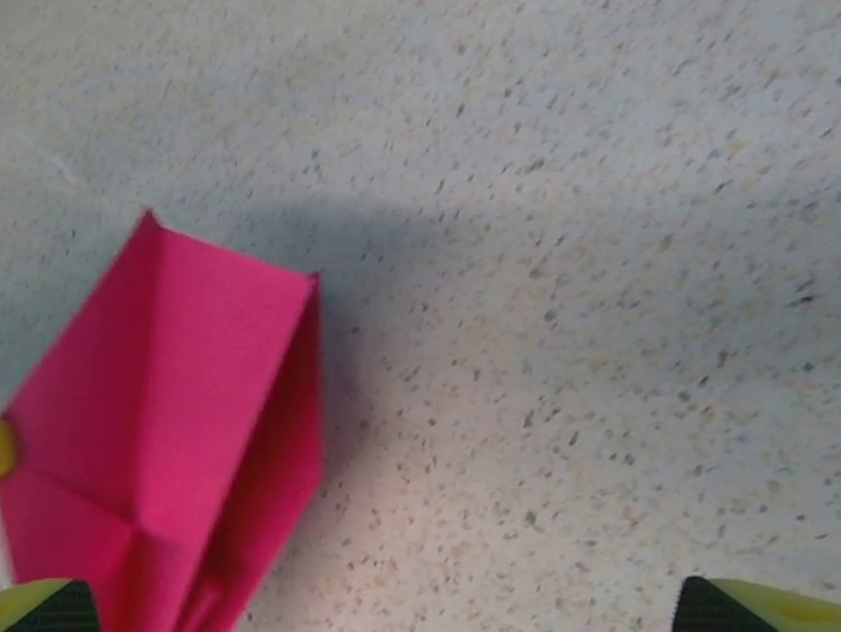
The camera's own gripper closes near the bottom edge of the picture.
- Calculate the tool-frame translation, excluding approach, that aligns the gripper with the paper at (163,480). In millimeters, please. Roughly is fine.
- left by 67 mm and down by 51 mm
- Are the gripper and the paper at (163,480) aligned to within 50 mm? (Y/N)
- N
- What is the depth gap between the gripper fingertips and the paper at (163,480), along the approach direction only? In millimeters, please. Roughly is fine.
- 100 mm
